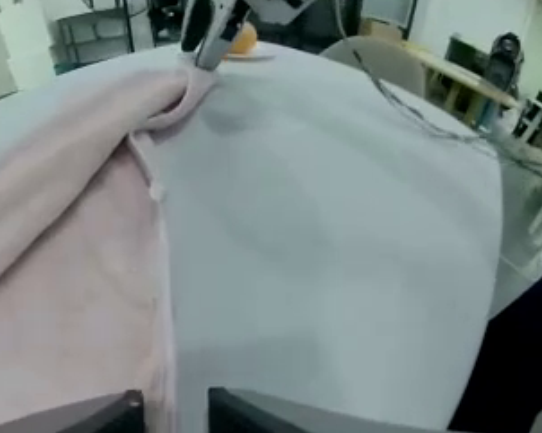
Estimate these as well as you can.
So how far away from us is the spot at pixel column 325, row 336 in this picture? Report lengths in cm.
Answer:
roughly 13.8 centimeters
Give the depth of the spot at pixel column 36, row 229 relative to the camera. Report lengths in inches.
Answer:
roughly 5.5 inches
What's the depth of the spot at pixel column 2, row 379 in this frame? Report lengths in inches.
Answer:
roughly 2.9 inches
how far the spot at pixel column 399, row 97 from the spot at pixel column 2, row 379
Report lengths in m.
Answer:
roughly 0.590 meters
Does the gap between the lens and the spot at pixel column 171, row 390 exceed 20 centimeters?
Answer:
no
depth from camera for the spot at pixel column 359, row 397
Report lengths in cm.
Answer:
roughly 11.8 centimeters
